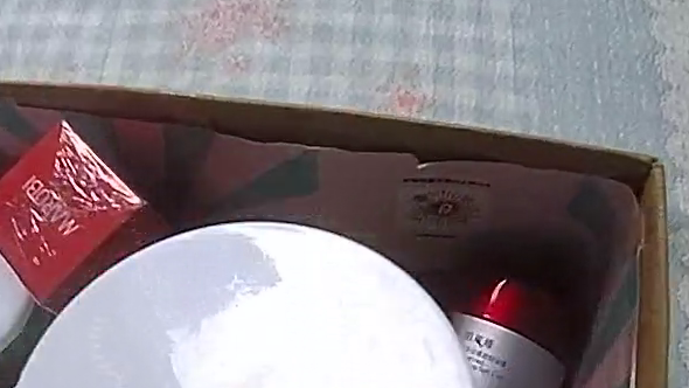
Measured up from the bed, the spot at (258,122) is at ninety millimetres.
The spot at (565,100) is zero millimetres above the bed.
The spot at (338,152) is eighty-six millimetres above the bed.
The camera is two hundred sixty-six millimetres above the bed.
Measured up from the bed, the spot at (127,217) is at ninety-nine millimetres.
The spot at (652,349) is ninety-three millimetres above the bed.
